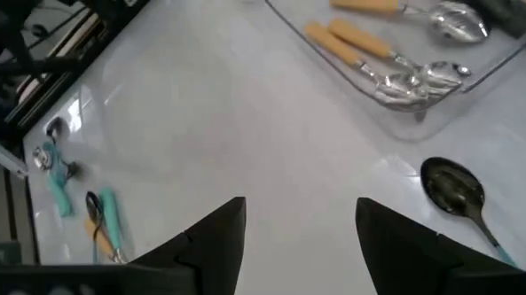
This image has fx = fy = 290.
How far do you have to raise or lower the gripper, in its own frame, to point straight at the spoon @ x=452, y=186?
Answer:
Down: 2.3 inches
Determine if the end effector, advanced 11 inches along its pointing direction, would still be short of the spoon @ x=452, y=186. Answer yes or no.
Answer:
No
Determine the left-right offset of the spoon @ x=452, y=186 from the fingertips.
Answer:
Right: 6.0 inches
